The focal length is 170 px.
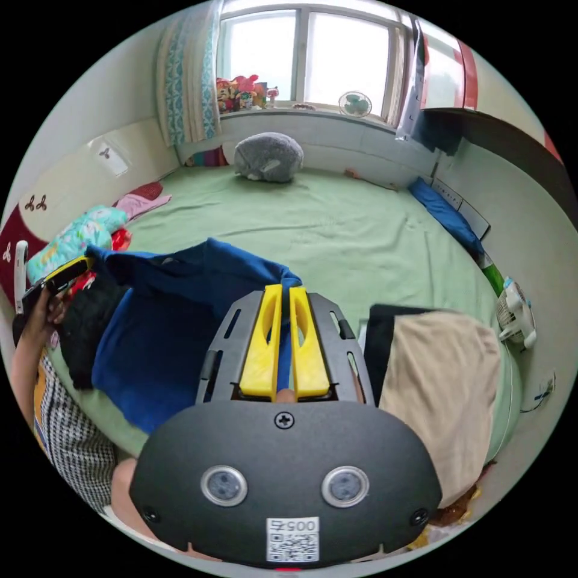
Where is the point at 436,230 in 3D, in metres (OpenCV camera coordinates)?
(0.730, -0.305, 0.619)

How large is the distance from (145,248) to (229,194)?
0.47 metres

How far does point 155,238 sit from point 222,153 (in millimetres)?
1026

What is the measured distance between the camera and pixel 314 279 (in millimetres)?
396

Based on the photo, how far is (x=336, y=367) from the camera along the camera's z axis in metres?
0.07

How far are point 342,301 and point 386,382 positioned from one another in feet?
0.69

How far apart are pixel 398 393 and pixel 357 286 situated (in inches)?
10.80

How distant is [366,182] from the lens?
0.95m

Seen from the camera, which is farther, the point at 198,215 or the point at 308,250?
the point at 198,215

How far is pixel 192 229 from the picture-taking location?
52.6cm

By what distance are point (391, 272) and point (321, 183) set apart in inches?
28.91

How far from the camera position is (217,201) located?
66.9cm

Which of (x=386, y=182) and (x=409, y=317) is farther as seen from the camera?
(x=386, y=182)

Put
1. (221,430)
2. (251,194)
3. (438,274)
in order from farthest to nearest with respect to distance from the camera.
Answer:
(251,194), (438,274), (221,430)

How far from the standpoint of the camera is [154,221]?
0.59m

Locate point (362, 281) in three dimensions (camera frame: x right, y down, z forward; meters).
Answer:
(0.179, -0.026, 0.398)

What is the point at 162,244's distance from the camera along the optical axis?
48.0 centimetres

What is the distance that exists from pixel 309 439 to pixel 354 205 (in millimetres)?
847

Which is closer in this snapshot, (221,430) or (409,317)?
(221,430)

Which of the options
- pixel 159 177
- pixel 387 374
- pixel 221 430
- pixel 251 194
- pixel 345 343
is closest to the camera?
pixel 221 430

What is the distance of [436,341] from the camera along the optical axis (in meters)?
0.16

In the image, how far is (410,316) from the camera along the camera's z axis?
0.659ft

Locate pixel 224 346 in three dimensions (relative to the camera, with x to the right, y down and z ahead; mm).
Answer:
(-32, 26, 73)
